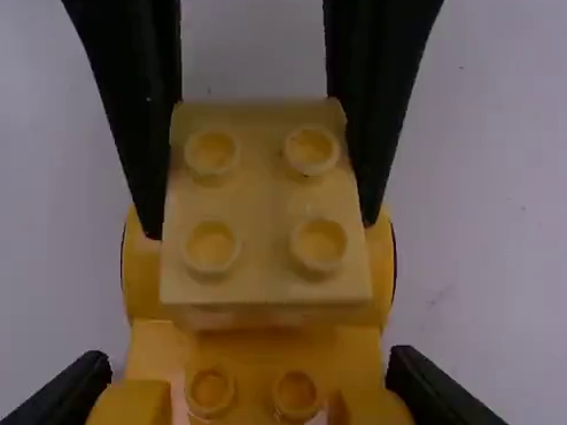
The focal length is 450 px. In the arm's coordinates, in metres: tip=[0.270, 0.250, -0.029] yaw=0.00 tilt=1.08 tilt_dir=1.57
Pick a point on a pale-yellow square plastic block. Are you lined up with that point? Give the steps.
Pale-yellow square plastic block: at (265, 245)
Where the gripper would land, going straight down: (253, 374)
Error right in the image ≈ 0.002 m
Error up in the image ≈ 0.011 m
Image right, in the arm's axes = (cos(yaw), sin(yaw)) = (cos(0.00), sin(0.00)) = (1.000, 0.000)
Image up, in the arm's axes = (-sin(yaw), cos(yaw)) = (0.000, 1.000)
Move = error right × image right + error up × image up = 0.002 × (1.000, 0.000) + 0.011 × (0.000, 1.000) = (0.002, 0.011) m
Goal = tip + move = (0.270, 0.250) + (0.002, 0.011) = (0.272, 0.261) m
Length of the move = √(0.002² + 0.011²) = 0.011 m
Lined up (within 0.02 m)? 0.011 < 0.02, so yes
